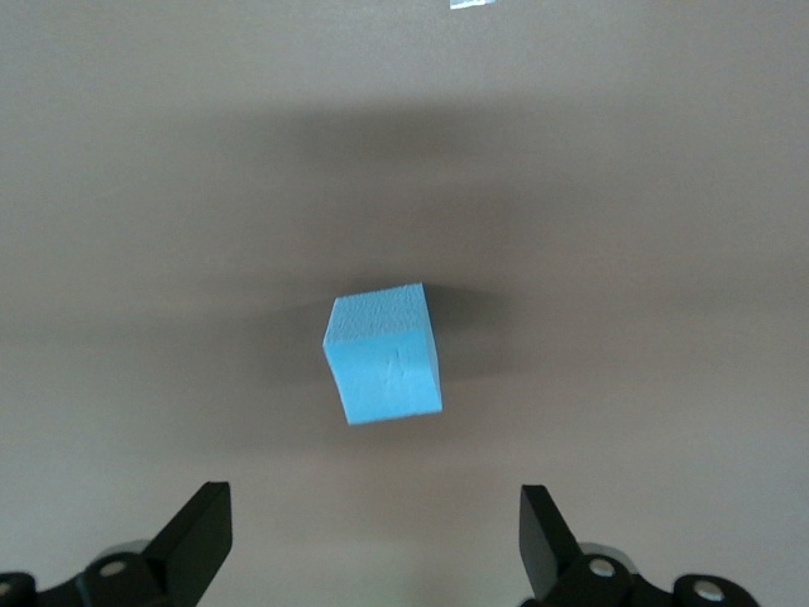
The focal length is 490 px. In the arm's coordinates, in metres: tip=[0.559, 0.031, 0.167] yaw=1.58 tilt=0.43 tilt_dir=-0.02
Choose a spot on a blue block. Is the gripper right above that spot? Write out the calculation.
Blue block: at (377, 344)
Spot straight below the gripper: (394, 265)
Offset right in the picture ≈ -0.009 m
Offset up in the picture ≈ -0.017 m
Picture right, in the arm's axes = (cos(yaw), sin(yaw)) = (cos(1.58), sin(1.58)) = (-0.009, 1.000)
Picture up, in the arm's axes = (-sin(yaw), cos(yaw)) = (-1.000, -0.009)
Move = offset right * picture right + offset up * picture up = -0.009 * (-0.009, 1.000) + (-0.017) * (-1.000, -0.009) = (0.017, -0.009) m
Goal = tip + move = (0.559, 0.031) + (0.017, -0.009) = (0.576, 0.022) m
Length of the move = sqrt(0.017^2 + (-0.009)^2) = 0.019 m
Lined up (within 0.02 m)? 0.019 < 0.02, so yes
